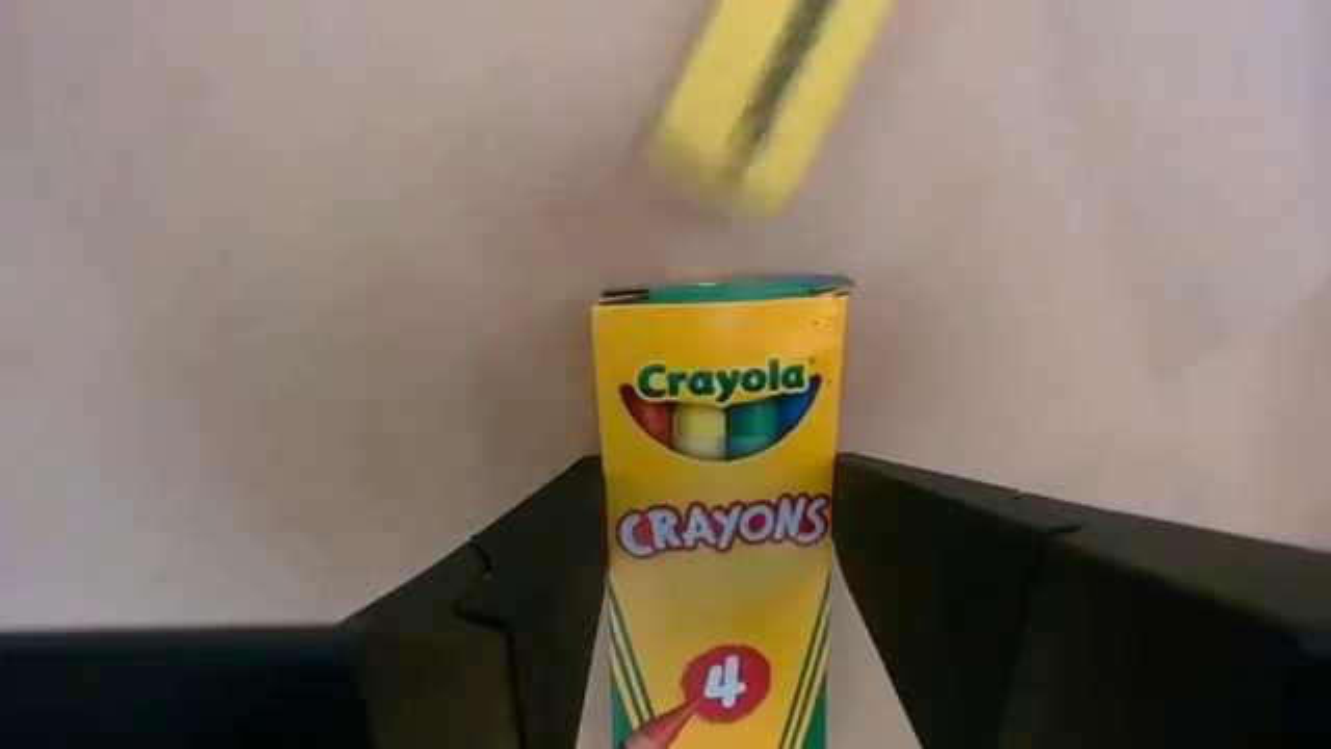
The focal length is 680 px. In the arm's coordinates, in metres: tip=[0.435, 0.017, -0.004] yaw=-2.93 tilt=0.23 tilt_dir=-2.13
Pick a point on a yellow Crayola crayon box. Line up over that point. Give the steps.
Yellow Crayola crayon box: at (716, 417)
Spot straight below the gripper: (731, 487)
Gap right in the picture ~ -0.005 m
Gap up in the picture ~ 0.014 m
Picture right, in the arm's axes = (cos(yaw), sin(yaw)) = (cos(-2.93), sin(-2.93)) = (-0.978, -0.210)
Picture up, in the arm's axes = (-sin(yaw), cos(yaw)) = (0.210, -0.978)
Move = gap right * picture right + gap up * picture up = -0.005 * (-0.978, -0.210) + 0.014 * (0.210, -0.978) = (0.008, -0.013) m
Target = tip + move = (0.435, 0.017) + (0.008, -0.013) = (0.443, 0.004) m
Distance to move = sqrt(0.008**2 + (-0.013)**2) = 0.015 m
Lined up to begin with (within 0.02 m)? 0.015 < 0.02, so yes
